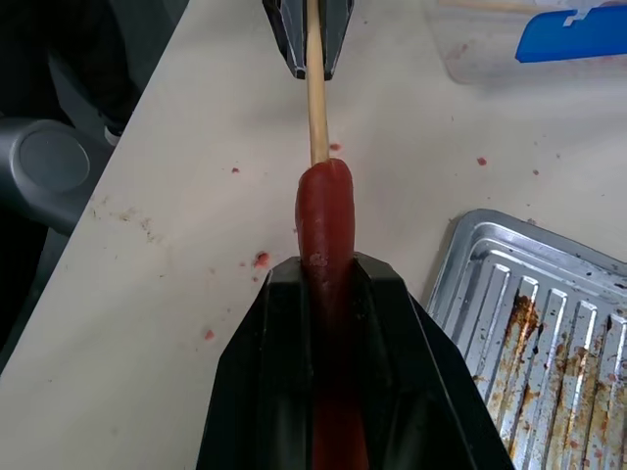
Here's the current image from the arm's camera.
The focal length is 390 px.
Q1. I'm trying to tell which is farther from the camera, pixel (187,310) or pixel (160,154). Answer in a sentence.
A1. Between pixel (187,310) and pixel (160,154), the greater distance from the camera belongs to pixel (160,154).

Q2. Under 4.6 cm from the camera, the sausage seen at (323,220)?
A2. No.

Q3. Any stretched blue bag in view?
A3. No.

